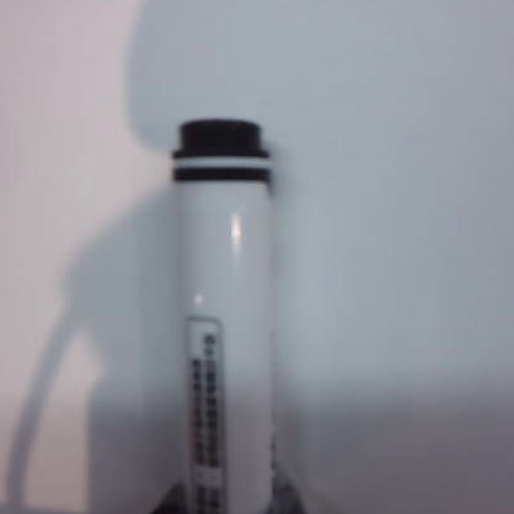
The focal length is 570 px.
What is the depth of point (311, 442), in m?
0.102
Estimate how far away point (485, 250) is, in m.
0.094
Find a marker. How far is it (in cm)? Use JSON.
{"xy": [221, 175], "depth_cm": 8.2}
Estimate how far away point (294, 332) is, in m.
0.100
